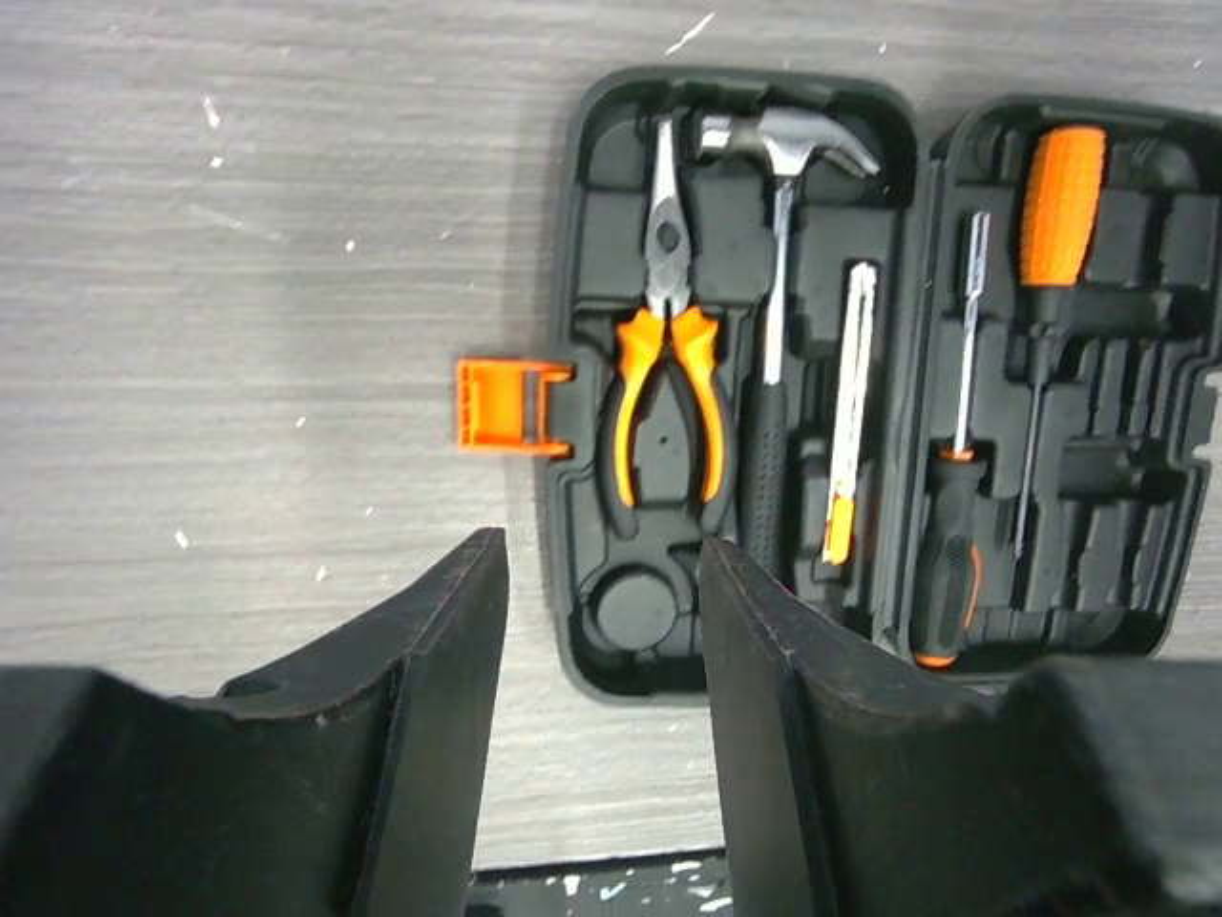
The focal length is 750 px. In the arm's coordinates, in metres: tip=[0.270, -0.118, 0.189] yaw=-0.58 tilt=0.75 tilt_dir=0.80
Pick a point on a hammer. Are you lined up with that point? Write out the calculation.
Hammer: pixel (783, 138)
Where the gripper would land if lowered straight down: (538, 447)
Error right in the image ≈ 0.095 m
Error up in the image ≈ 0.120 m
Image right, in the arm's axes = (cos(yaw), sin(yaw)) = (cos(-0.58), sin(-0.58)) = (0.836, -0.548)
Image up, in the arm's axes = (-sin(yaw), cos(yaw)) = (0.548, 0.836)
Move = error right × image right + error up × image up = 0.095 × (0.836, -0.548) + 0.120 × (0.548, 0.836) = (0.145, 0.048) m
New position = tip + move = (0.270, -0.118) + (0.145, 0.048) = (0.415, -0.070) m
Distance to move = √(0.145² + 0.048²) = 0.153 m
Lined up (within 0.02 m)? 0.153 ≥ 0.02, so no
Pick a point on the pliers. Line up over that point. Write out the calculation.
Pliers: pixel (669, 306)
Where the gripper would land if lowered straight down: (538, 447)
Error right in the image ≈ 0.051 m
Error up in the image ≈ 0.055 m
Image right, in the arm's axes = (cos(yaw), sin(yaw)) = (cos(-0.58), sin(-0.58)) = (0.836, -0.548)
Image up, in the arm's axes = (-sin(yaw), cos(yaw)) = (0.548, 0.836)
Move = error right × image right + error up × image up = 0.051 × (0.836, -0.548) + 0.055 × (0.548, 0.836) = (0.073, 0.018) m
New position = tip + move = (0.270, -0.118) + (0.073, 0.018) = (0.343, -0.100) m
Distance to move = √(0.073² + 0.018²) = 0.075 m
Lined up to begin with (within 0.02 m)? 0.075 ≥ 0.02, so no
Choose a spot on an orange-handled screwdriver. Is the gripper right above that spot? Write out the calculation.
Orange-handled screwdriver: pixel (1066, 170)
Where the gripper would land if lowered straight down: (538, 447)
Error right in the image ≈ 0.216 m
Error up in the image ≈ 0.113 m
Image right, in the arm's axes = (cos(yaw), sin(yaw)) = (cos(-0.58), sin(-0.58)) = (0.836, -0.548)
Image up, in the arm's axes = (-sin(yaw), cos(yaw)) = (0.548, 0.836)
Move = error right × image right + error up × image up = 0.216 × (0.836, -0.548) + 0.113 × (0.548, 0.836) = (0.242, -0.024) m
New position = tip + move = (0.270, -0.118) + (0.242, -0.024) = (0.512, -0.142) m
Distance to move = √(0.242² + (-0.024)²) = 0.243 m
Lined up (within 0.02 m)? 0.243 ≥ 0.02, so no
